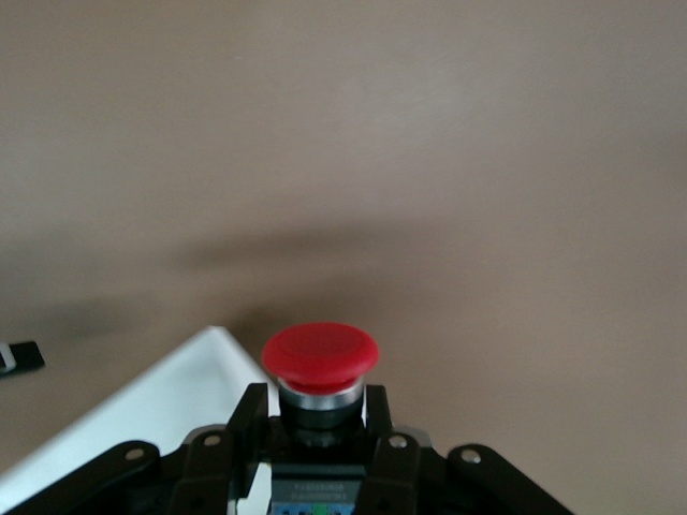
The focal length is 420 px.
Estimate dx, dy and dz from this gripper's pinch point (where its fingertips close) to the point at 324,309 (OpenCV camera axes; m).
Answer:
(-0.013, -0.005, 0.290)

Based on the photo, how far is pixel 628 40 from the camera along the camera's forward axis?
39.2cm

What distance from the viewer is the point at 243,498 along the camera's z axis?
12.5 cm

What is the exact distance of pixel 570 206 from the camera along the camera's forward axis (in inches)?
16.79

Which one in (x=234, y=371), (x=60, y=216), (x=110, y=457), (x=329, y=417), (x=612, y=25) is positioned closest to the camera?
(x=110, y=457)

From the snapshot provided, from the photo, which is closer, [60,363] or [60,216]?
[60,216]

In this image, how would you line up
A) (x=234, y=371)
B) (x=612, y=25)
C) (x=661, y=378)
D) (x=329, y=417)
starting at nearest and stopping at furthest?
(x=329, y=417)
(x=234, y=371)
(x=612, y=25)
(x=661, y=378)

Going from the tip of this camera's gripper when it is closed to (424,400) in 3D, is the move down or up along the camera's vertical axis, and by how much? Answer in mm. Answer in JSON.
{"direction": "down", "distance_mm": 103}

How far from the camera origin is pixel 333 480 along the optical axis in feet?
0.430

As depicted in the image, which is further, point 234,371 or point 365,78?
point 365,78

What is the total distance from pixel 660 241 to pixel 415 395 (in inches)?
12.15

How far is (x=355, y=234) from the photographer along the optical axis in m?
0.436

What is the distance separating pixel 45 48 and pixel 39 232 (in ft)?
0.602

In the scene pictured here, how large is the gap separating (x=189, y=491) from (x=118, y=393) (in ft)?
1.515

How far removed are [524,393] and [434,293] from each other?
161 millimetres

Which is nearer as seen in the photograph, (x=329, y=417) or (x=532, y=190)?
(x=329, y=417)

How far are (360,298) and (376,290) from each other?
0.065 ft

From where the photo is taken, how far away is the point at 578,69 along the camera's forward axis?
39.8 cm

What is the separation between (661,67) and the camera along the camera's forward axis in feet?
1.302

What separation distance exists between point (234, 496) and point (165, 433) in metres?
0.272

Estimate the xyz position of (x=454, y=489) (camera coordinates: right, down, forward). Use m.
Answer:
(0.027, 0.058, 0.104)

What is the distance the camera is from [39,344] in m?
0.465

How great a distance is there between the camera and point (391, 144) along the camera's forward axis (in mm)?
415

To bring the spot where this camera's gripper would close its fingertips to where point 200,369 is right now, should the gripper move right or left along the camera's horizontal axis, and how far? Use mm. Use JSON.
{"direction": "left", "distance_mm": 104}

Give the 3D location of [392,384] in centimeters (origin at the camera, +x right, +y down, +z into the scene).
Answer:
(5.2, 14.3, 47.2)

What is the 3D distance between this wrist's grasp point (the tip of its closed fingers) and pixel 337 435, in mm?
31

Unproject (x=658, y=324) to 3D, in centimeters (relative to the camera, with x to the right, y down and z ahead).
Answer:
(34.4, 7.2, 45.3)
